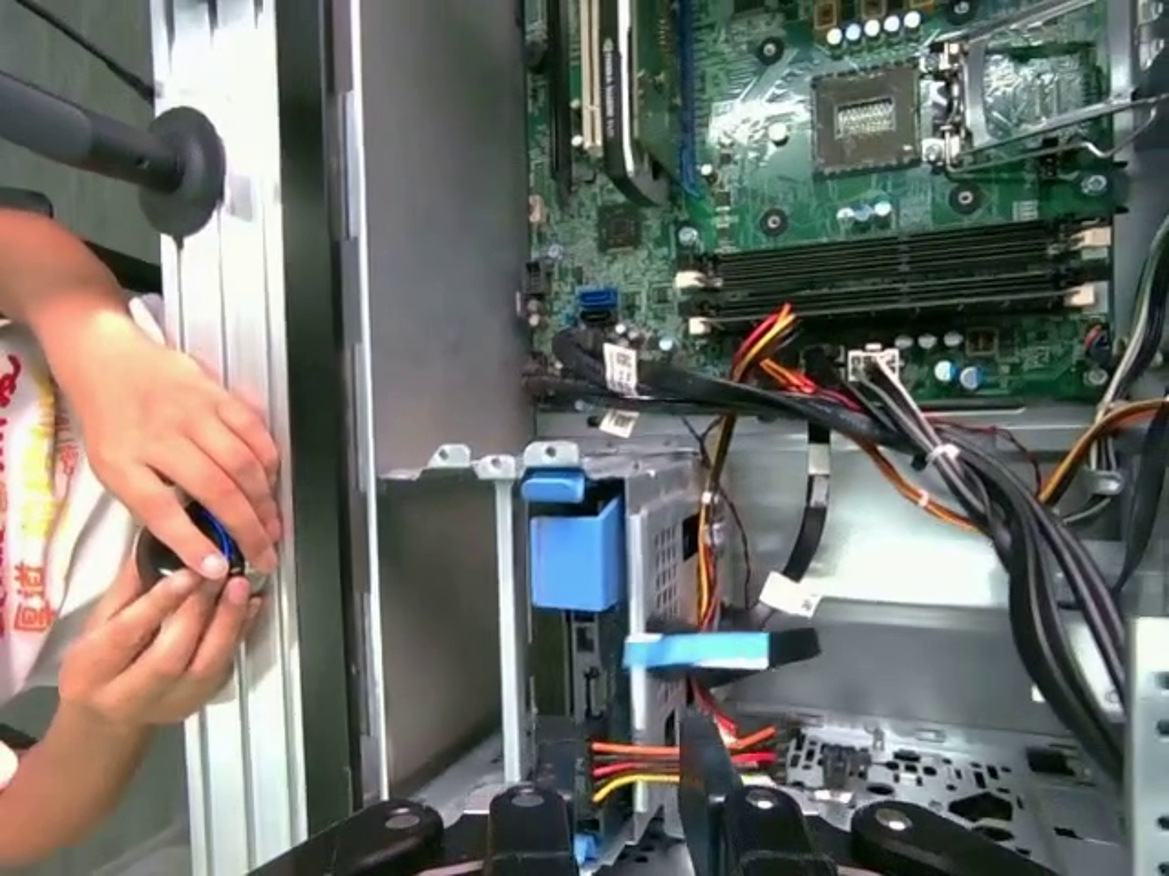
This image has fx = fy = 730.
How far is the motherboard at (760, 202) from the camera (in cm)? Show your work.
Physical span ≈ 24.3 cm
Edge pixels: (530, 202), (1122, 202)
Span in the image = 1122 - 530 = 592 px
Depth = focal length * physical span / span in the image = 730 * 24.3 / 592 = 30.0 cm
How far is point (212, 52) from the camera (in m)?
0.463
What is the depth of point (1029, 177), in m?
0.276
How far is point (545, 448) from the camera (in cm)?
20.6
